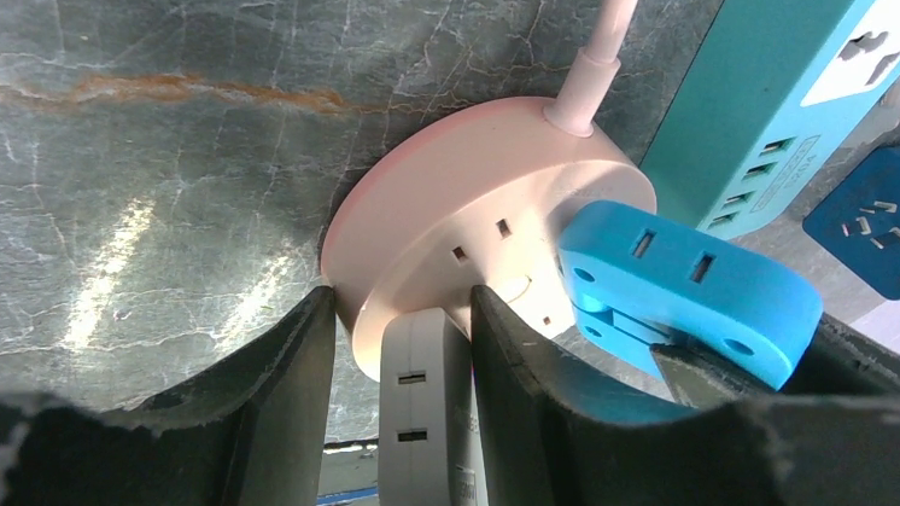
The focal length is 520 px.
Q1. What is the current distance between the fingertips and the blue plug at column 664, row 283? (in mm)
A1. 69

